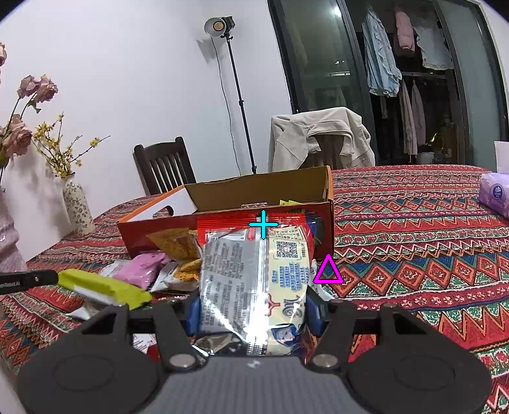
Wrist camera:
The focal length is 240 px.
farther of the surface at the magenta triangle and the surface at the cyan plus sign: the surface at the magenta triangle
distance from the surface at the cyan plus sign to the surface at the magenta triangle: 14.8 centimeters
